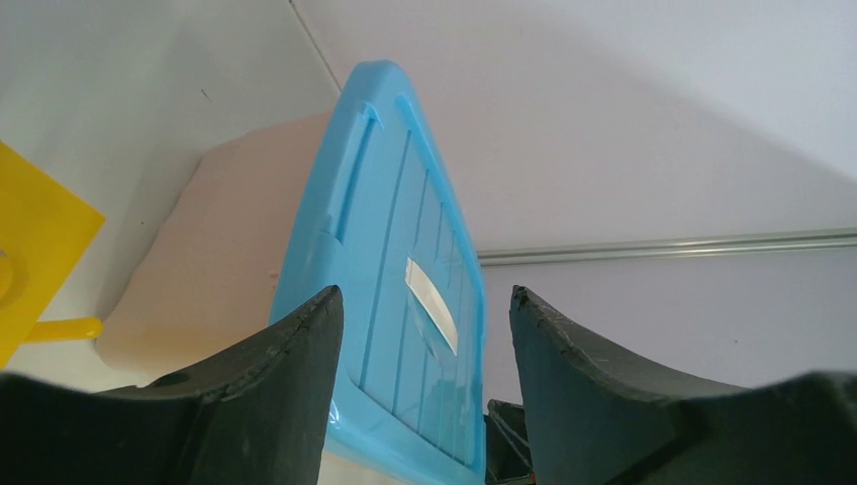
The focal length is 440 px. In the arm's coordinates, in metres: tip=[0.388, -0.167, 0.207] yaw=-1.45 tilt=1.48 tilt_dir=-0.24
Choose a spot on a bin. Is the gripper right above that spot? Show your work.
Bin: at (335, 176)
Where the gripper would land: (11, 320)
Gap right in the picture: about 0.028 m
Gap up in the picture: about 0.067 m
Picture right, in the arm's axes = (cos(yaw), sin(yaw)) = (cos(-1.45), sin(-1.45)) = (0.121, -0.993)
Picture up, in the arm's axes = (-sin(yaw), cos(yaw)) = (0.993, 0.121)
Move = gap right * picture right + gap up * picture up = 0.028 * (0.121, -0.993) + 0.067 * (0.993, 0.121) = (0.070, -0.020) m
Goal = tip + move = (0.388, -0.167) + (0.070, -0.020) = (0.458, -0.187) m
Distance to move = sqrt(0.070^2 + (-0.020)^2) = 0.073 m
Lined up (within 0.02 m)? 0.073 >= 0.02, so no
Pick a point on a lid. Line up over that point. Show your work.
Lid: at (379, 243)
Where the gripper would land: (11, 320)
Gap right in the picture: about 0.073 m
Gap up in the picture: about 0.047 m
Picture right, in the arm's axes = (cos(yaw), sin(yaw)) = (cos(-1.45), sin(-1.45)) = (0.121, -0.993)
Picture up, in the arm's axes = (-sin(yaw), cos(yaw)) = (0.993, 0.121)
Move = gap right * picture right + gap up * picture up = 0.073 * (0.121, -0.993) + 0.047 * (0.993, 0.121) = (0.056, -0.067) m
Goal = tip + move = (0.388, -0.167) + (0.056, -0.067) = (0.444, -0.234) m
Distance to move = sqrt(0.056^2 + (-0.067)^2) = 0.087 m
Lined up to begin with (within 0.02 m)? 0.087 >= 0.02, so no
